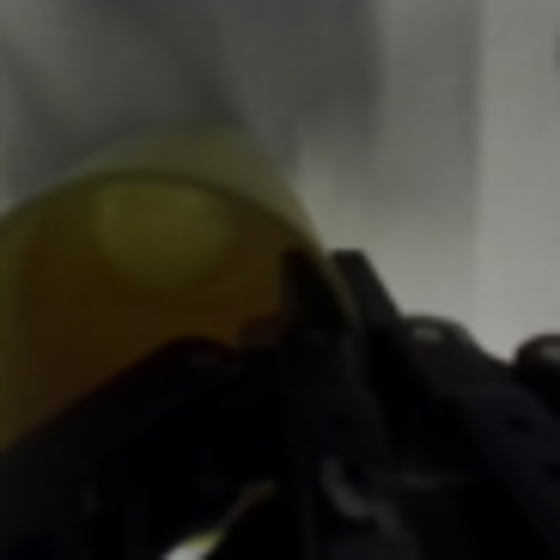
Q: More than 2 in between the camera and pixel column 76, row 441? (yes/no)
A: yes
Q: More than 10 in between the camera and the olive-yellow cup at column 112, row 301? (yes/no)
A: no
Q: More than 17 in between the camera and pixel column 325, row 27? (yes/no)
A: no
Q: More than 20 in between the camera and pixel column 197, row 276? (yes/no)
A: no
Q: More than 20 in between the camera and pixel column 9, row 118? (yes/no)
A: no
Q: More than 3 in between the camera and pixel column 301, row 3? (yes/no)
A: yes
